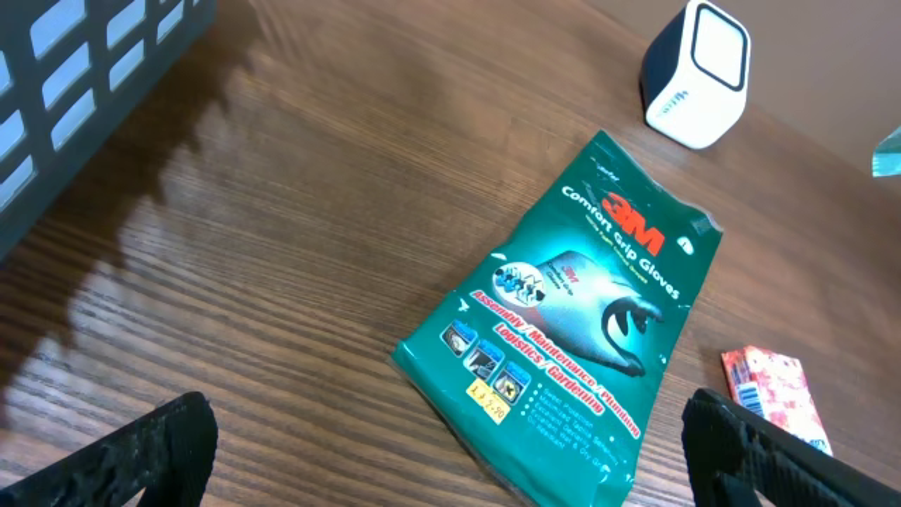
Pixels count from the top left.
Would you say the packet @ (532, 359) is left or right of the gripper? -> Right.
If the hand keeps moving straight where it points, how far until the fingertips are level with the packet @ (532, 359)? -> 116 millimetres.
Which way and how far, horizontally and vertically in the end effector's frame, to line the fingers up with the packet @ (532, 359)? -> Right 42 millimetres, then down 79 millimetres.
